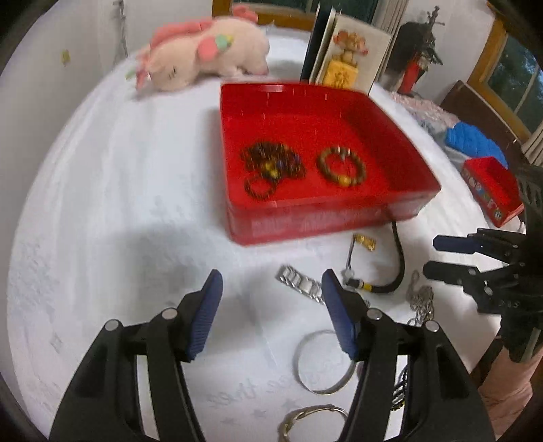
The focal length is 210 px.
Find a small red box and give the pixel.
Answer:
(489,190)

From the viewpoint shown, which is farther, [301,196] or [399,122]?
[399,122]

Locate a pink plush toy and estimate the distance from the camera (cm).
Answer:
[204,51], 27.0 cm

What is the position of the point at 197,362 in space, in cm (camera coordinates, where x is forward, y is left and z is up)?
(14.2, 6.4, -11.9)

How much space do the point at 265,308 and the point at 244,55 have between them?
0.469 meters

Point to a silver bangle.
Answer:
(322, 362)

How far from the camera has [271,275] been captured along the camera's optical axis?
0.190 m

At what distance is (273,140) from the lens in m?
0.286

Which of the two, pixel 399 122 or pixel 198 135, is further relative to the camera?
pixel 399 122

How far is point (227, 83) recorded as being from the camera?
245mm

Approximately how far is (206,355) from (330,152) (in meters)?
0.285

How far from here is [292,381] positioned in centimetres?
14.3

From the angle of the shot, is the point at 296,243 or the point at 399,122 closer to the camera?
the point at 296,243

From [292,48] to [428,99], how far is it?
2.416 meters

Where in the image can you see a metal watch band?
(299, 284)

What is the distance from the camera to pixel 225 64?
1.120 feet

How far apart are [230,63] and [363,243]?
17.03 inches

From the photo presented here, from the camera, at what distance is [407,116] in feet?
1.449

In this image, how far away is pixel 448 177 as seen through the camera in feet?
1.068

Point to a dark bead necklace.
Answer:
(272,163)

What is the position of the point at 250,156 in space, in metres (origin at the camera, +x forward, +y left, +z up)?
(0.257, 0.028, 0.086)

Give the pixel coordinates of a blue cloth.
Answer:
(475, 143)

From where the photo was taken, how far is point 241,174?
0.802ft
